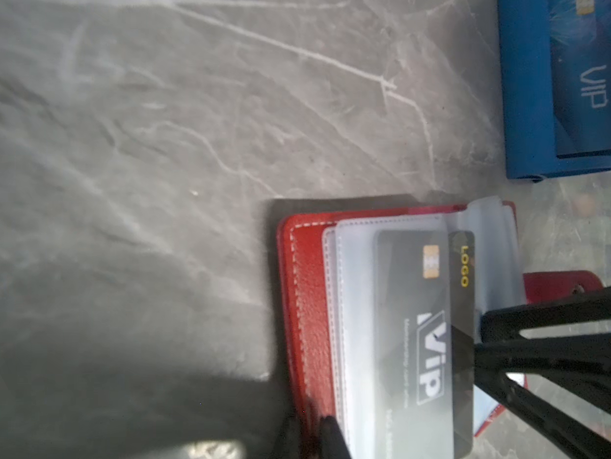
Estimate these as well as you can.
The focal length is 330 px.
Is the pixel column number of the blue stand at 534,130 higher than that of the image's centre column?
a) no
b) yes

b

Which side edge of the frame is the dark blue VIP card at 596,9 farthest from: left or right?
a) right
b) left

b

